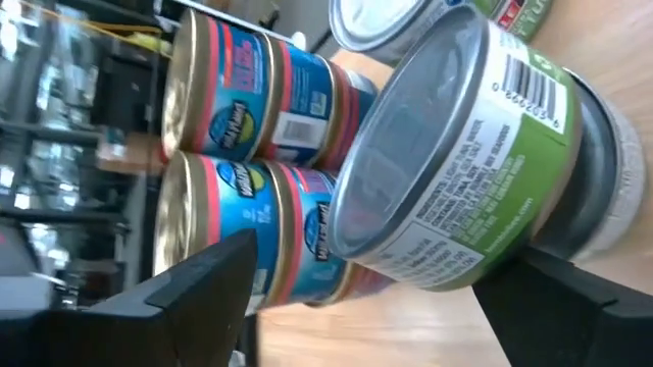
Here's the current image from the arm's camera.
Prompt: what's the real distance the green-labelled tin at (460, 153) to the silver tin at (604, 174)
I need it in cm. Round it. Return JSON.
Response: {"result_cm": 6}

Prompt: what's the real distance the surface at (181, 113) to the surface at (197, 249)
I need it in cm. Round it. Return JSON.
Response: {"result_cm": 8}

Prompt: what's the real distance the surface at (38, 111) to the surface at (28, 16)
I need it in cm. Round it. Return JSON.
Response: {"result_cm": 73}

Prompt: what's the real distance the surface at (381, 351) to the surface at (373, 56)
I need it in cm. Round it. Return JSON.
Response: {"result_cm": 23}

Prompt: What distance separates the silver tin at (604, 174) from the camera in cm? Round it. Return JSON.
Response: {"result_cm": 10}

